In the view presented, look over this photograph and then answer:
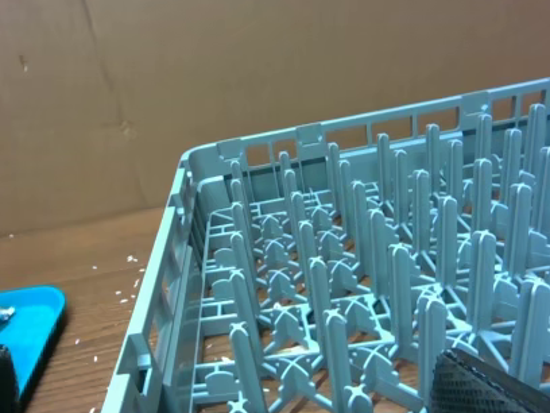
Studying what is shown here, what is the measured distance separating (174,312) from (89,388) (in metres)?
0.10

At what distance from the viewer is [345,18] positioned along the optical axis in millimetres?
546

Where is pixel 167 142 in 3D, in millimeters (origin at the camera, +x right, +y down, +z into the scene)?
(-147, -88, 588)

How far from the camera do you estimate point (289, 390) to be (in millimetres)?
293

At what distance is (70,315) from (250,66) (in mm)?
363

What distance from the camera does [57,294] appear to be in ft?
1.40

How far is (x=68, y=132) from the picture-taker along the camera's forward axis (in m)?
0.57

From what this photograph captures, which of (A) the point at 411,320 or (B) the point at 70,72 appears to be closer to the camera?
(A) the point at 411,320

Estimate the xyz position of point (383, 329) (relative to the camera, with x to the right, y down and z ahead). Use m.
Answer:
(0.081, 0.094, 0.342)

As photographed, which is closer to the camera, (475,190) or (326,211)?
(475,190)

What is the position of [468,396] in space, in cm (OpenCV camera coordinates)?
(3.6, 3.6, 8.6)

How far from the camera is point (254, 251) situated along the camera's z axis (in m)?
0.46

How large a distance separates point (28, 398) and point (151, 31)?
0.42m

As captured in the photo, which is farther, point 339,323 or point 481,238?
point 481,238

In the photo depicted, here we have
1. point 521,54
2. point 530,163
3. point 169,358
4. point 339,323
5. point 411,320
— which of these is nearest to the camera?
point 339,323

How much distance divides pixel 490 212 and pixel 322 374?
0.714ft

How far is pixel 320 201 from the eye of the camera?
0.53 m

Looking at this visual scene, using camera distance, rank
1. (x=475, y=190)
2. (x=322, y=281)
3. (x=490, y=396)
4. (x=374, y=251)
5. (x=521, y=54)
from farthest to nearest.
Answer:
(x=521, y=54), (x=475, y=190), (x=374, y=251), (x=322, y=281), (x=490, y=396)

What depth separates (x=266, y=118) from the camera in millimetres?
590

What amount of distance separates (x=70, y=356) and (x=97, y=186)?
0.978 feet

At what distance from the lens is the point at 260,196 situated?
0.54 metres

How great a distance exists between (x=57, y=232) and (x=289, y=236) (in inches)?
14.17

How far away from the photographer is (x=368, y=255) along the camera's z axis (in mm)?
405
